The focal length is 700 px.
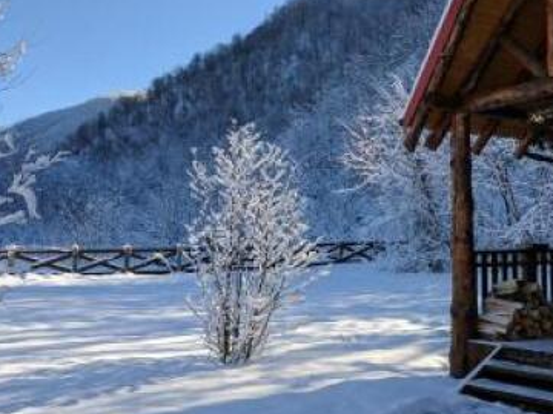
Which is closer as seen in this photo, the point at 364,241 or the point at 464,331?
the point at 464,331

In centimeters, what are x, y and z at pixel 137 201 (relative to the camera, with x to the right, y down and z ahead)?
(-1236, -49, 6361)

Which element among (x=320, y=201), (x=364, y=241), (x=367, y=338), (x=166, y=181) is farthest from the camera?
(x=166, y=181)

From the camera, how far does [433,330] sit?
1121 centimetres

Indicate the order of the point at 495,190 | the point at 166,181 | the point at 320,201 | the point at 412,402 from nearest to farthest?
the point at 412,402 < the point at 495,190 < the point at 320,201 < the point at 166,181

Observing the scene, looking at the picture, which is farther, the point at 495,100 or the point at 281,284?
the point at 281,284

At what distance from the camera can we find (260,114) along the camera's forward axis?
72.4m

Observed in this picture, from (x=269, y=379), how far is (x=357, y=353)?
6.02 feet

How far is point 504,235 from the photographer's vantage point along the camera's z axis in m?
20.9

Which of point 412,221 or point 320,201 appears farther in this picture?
point 320,201

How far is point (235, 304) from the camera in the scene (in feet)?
28.6

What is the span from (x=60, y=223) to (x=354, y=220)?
2189cm

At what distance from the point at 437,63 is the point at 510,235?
13.9 meters

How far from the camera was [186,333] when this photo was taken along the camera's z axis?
1141 centimetres

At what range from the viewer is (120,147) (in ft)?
255

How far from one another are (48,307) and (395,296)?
7.84 meters

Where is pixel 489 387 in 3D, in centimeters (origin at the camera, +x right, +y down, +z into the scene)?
(217, 184, 699)

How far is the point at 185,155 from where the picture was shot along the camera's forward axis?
229 feet

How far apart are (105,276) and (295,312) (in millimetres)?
11789

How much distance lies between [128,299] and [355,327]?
7.28 metres

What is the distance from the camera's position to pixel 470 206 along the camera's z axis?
800 cm

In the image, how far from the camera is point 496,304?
320 inches

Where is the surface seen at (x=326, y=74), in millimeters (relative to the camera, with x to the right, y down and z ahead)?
(5046, -13373, 69989)
